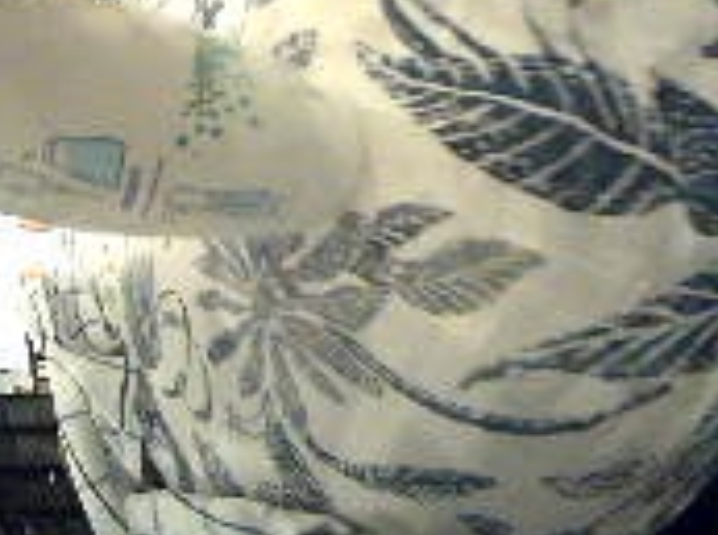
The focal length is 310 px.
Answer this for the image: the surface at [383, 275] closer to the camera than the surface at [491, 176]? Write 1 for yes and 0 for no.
0
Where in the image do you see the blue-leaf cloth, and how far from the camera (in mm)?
[566, 138], 59 millimetres
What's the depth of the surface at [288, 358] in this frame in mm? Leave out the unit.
117
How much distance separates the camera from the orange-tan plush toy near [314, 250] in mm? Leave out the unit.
orange-tan plush toy not visible
